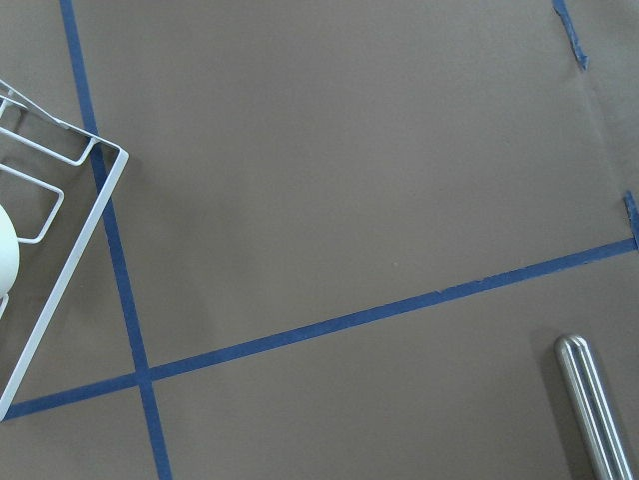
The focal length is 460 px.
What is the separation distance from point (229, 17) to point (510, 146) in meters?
0.256

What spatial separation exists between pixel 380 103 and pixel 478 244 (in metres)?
0.138

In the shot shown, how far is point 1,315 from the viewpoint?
35.3 centimetres

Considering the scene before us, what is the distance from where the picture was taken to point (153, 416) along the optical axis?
0.347 m

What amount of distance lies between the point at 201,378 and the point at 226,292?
0.067m

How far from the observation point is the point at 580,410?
343 millimetres

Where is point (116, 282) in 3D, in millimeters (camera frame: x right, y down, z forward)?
(-158, 31, 360)

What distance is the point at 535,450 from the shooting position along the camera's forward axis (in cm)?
34.6

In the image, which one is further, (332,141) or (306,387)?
(332,141)

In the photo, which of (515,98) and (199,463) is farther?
(515,98)

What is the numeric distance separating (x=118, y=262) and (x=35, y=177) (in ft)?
0.320

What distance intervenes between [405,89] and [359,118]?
0.046 meters

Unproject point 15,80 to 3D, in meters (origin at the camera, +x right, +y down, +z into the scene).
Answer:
(-0.251, -0.134, 0.380)

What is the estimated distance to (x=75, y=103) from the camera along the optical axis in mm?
378

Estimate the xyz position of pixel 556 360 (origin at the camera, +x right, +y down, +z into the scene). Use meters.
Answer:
(0.181, 0.090, 0.355)

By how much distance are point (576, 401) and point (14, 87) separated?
507 mm

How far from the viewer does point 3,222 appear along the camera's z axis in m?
0.266

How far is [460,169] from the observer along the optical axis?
373 millimetres

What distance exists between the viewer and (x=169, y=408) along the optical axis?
0.348 meters

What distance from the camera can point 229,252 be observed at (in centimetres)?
36.3

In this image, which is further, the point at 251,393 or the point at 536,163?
the point at 536,163
